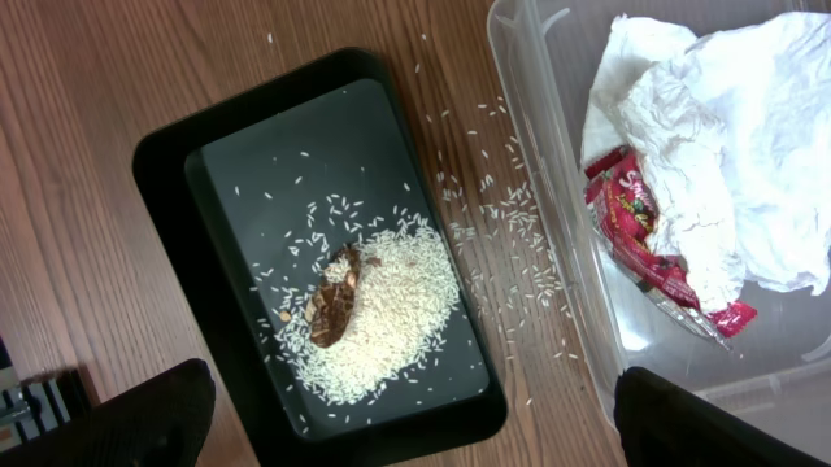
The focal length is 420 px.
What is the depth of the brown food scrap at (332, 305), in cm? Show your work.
Real span ≈ 6.8 cm
Opposite edges: (314, 342), (358, 253)
Span in the image = √((358 - 314)² + (342 - 253)²) = 99 px
Distance from the camera = focal length × real span / span in the image = 420 × 6.8 / 99 = 28.8 cm
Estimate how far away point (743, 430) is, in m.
0.07
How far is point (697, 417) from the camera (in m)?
0.07
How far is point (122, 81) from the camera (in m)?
0.31
